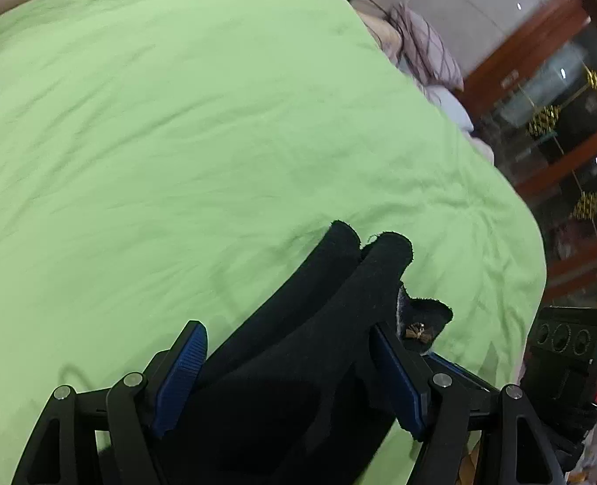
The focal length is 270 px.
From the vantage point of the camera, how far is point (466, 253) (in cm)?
24.9

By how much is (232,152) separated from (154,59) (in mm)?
131

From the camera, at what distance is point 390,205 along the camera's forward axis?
22.7 centimetres

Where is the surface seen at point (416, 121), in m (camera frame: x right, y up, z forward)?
(0.165, 0.170, 0.328)

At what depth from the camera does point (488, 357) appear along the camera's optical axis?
0.21 meters

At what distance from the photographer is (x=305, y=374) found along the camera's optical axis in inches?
4.55

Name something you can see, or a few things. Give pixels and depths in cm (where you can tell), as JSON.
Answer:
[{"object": "small brass ornament", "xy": [416, 332]}, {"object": "green bed sheet", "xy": [161, 133], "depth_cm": 16.4}]

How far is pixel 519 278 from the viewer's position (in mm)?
282

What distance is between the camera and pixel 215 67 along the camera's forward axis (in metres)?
0.21

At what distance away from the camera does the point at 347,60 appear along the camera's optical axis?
1.073 ft

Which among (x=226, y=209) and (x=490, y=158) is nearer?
(x=226, y=209)

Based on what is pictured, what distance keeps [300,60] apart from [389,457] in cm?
39.2

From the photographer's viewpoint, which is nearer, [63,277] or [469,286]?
[63,277]

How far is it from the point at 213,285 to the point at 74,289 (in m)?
0.08

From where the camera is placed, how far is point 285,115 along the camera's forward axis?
8.63 inches

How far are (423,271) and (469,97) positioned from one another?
1816mm

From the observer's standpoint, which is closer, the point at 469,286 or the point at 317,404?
the point at 317,404

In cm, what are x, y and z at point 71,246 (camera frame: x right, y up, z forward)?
(-12.5, -0.1, 11.2)
